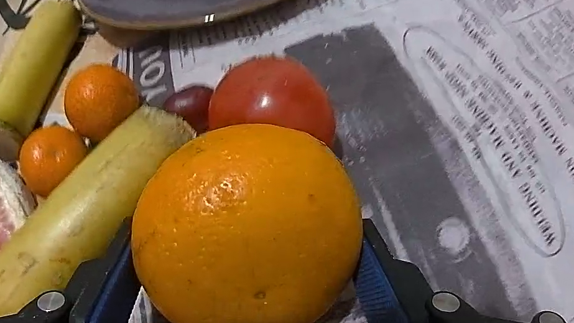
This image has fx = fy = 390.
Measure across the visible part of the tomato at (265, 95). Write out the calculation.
True size ~ 4.4 cm
Opposite edges: (215, 88), (332, 105)
Size in the image = sqrt((332 - 215)**2 + (105 - 88)**2) = 118 px
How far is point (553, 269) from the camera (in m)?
0.102
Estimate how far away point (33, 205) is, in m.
0.157
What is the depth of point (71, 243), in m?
0.115
